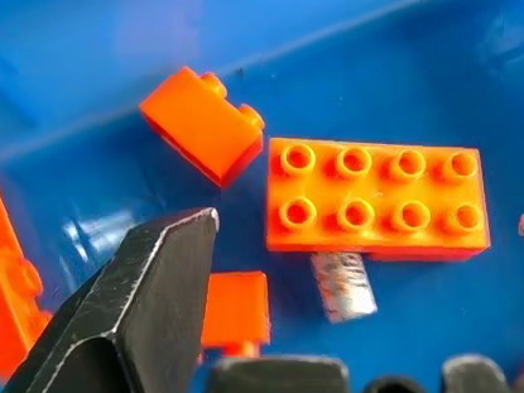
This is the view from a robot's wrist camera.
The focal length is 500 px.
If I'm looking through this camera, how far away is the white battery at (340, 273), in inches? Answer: 5.4 in from the camera.
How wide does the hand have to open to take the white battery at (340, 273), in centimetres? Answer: I'd say 1.3 cm.
